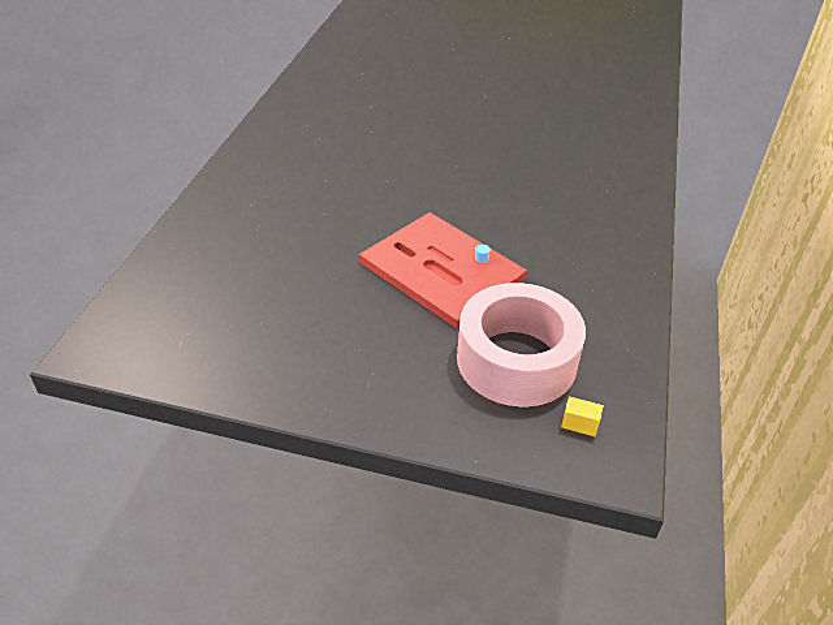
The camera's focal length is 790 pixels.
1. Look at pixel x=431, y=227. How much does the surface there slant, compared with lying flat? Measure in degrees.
0
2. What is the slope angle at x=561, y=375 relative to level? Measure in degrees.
90
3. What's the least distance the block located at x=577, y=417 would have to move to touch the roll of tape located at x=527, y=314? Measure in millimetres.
16
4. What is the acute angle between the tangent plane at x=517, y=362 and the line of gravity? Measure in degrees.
88
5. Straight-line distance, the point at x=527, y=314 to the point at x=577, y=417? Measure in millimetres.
124
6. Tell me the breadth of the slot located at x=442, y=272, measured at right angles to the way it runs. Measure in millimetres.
15
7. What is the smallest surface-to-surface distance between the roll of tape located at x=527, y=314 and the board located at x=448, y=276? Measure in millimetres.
11
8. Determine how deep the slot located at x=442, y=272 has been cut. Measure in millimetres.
7
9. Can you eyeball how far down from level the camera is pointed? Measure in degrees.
44
